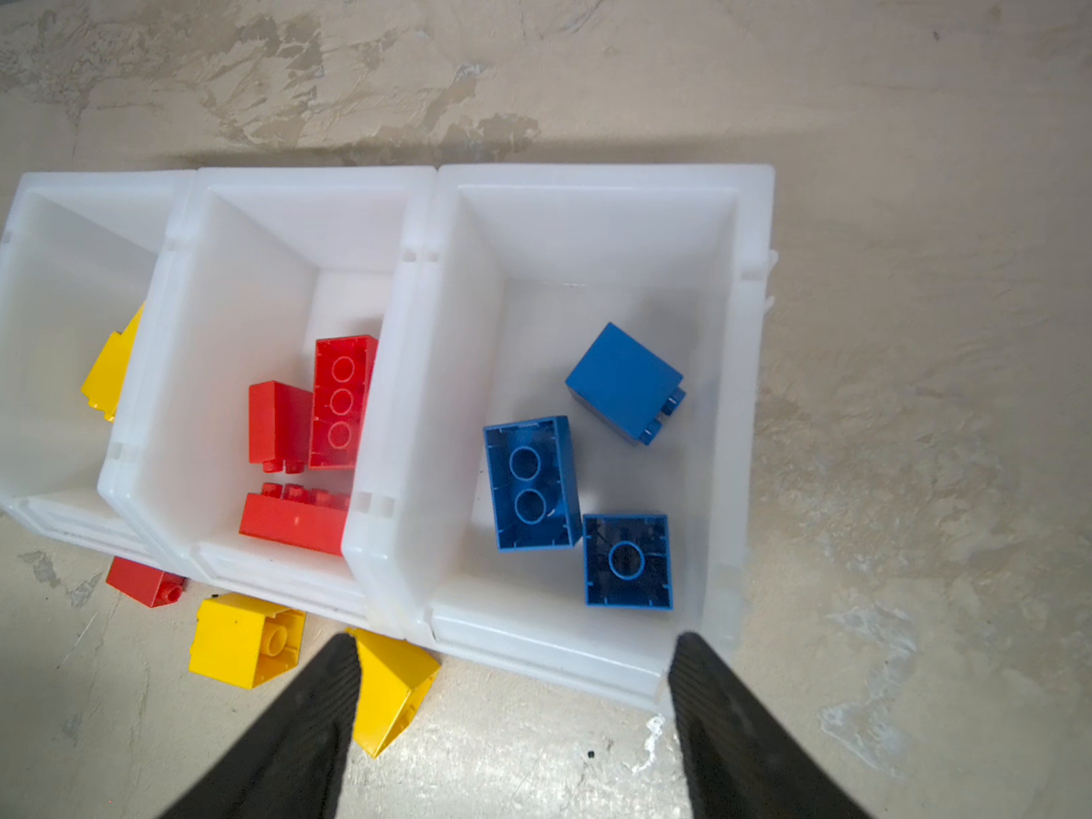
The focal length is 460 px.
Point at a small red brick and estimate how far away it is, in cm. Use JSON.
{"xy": [145, 581], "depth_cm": 26.1}
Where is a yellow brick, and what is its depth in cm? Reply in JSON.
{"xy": [112, 369], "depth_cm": 27.0}
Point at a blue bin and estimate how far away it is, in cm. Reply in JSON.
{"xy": [605, 178], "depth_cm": 16.2}
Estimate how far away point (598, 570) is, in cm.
18.0
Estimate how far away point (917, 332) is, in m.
0.202
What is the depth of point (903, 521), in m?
0.192
